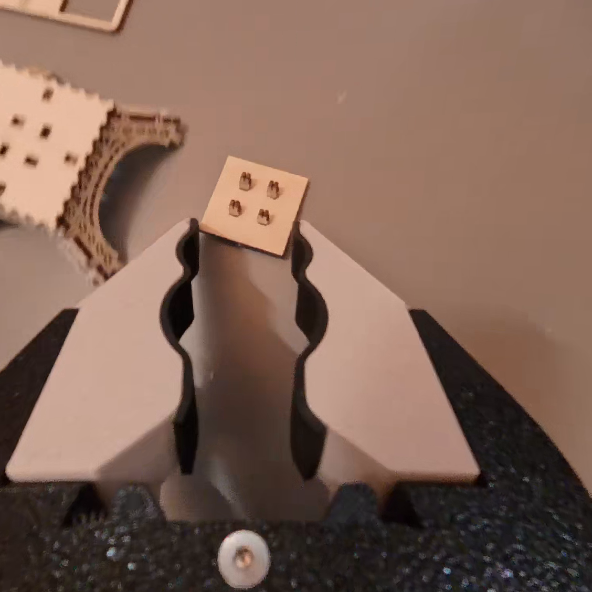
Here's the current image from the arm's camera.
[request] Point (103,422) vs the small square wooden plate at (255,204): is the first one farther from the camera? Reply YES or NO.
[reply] NO.
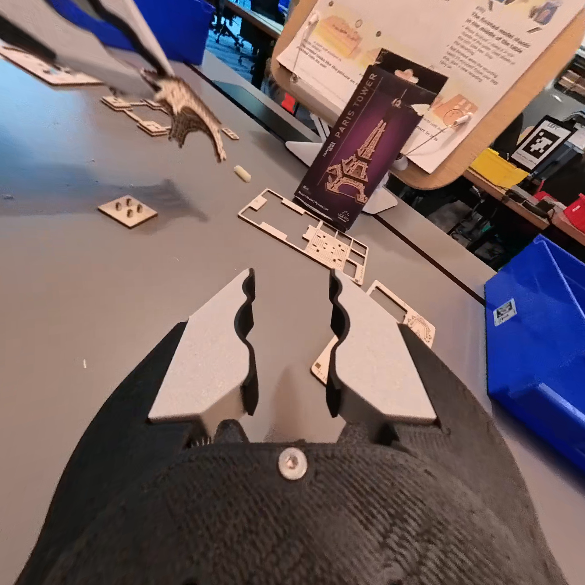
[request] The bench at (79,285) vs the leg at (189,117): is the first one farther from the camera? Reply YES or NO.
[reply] NO.
